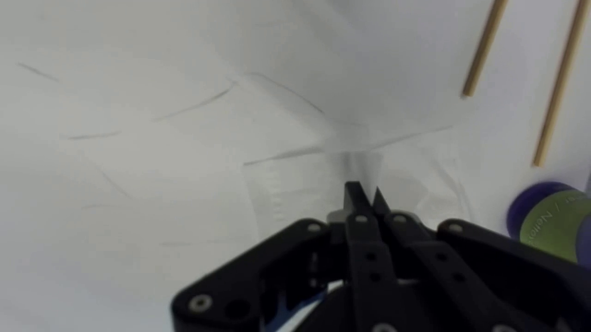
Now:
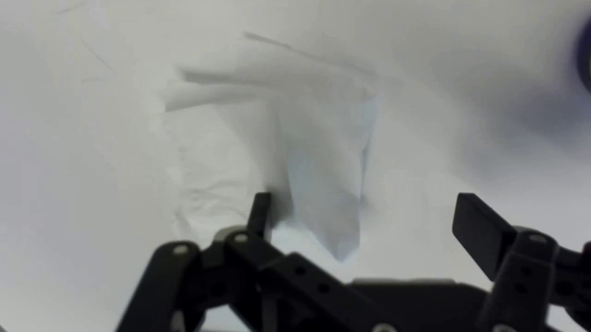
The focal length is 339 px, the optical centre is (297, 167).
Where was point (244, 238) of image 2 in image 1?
on the gripper
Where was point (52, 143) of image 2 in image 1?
[21, 264]
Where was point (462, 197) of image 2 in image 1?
on the gripper
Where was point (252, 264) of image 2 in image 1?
on the gripper
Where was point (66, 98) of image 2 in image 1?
[60, 220]
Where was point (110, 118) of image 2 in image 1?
[119, 241]
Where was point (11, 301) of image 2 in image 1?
out of view
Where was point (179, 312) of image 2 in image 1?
on the gripper
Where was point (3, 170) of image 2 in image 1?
out of view
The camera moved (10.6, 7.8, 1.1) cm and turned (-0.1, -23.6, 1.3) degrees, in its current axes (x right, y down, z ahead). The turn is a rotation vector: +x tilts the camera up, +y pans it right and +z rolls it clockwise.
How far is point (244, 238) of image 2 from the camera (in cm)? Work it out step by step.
Same point in image 1: it moves with the camera, so can't triangulate
Depth ≈ 11.5 cm
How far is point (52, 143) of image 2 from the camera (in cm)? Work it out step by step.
Same point in image 1: (21, 264)
Lens distortion: small
Corrected for the turn = (21, 264) rotated by (0.1, 23.6, -1.3) degrees = (204, 248)
Shift in x = 204 − 52 = 152 px
Pixels from centre = 204 − 297 = -93 px
Depth = (focal length × move right − pixels from centre × move ahead) / shift = (339 × 10.6 − (-93) × 1.1) / 152 = (3593.4 − (-102.3)) / 152 = 3695.7 / 152 = 24.3 cm
